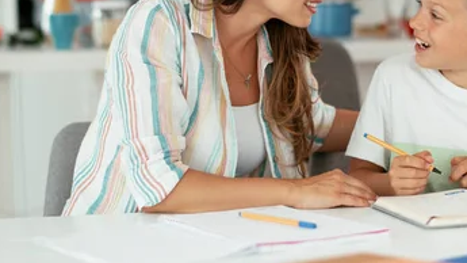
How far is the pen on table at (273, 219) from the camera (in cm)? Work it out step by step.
Endpoints: (239, 214), (317, 226)
True span: about 10.0 cm
Span in pixels = sqrt((317 - 239)^2 + (226 - 214)^2) = 79 px
Focal length: about 1070 px
Distance = focal length * true span / span in pixels = 1070 * 10.0 / 79 = 135.4 cm
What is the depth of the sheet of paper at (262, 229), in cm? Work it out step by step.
Endpoints: (164, 216), (386, 232)
True span: about 27.3 cm
Span in pixels = sqrt((386 - 164)^2 + (232 - 216)^2) = 223 px
Distance = focal length * true span / span in pixels = 1070 * 27.3 / 223 = 131.0 cm
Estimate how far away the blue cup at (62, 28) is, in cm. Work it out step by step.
Endpoints: (64, 12), (64, 50)
True span: about 13.1 cm
Span in pixels = 50 - 12 = 38 px
Distance = focal length * true span / span in pixels = 1070 * 13.1 / 38 = 368.9 cm
